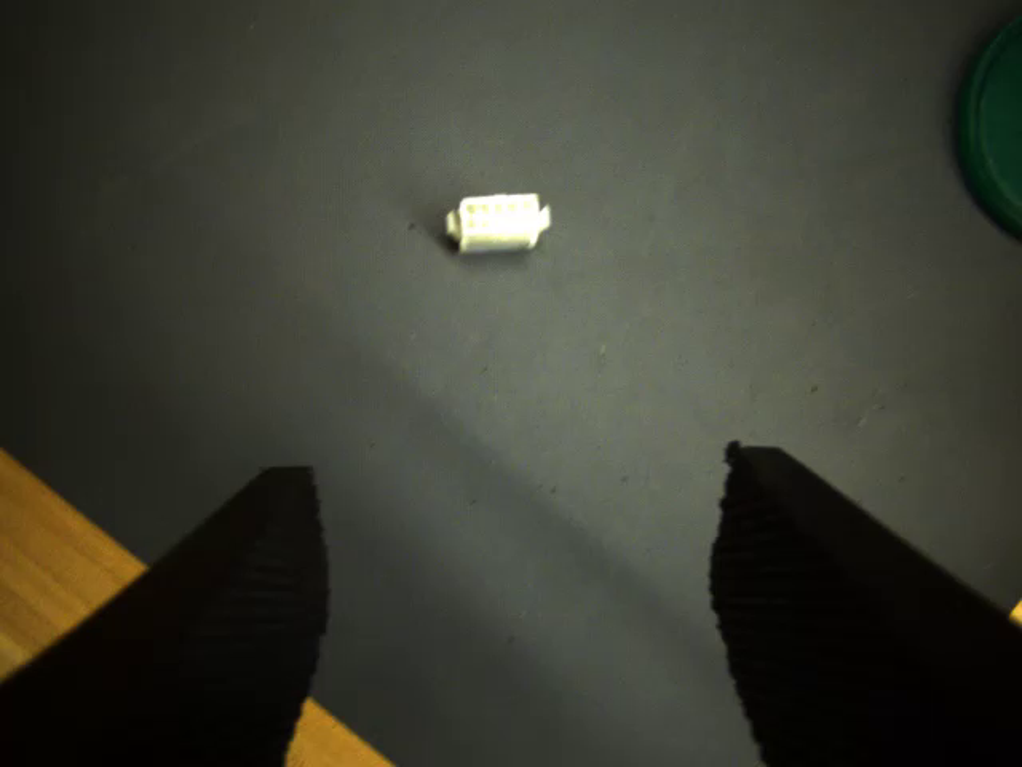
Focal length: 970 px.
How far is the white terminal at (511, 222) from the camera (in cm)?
26.6
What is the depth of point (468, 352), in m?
0.281
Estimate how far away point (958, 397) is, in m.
0.303
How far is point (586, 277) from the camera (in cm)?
28.7
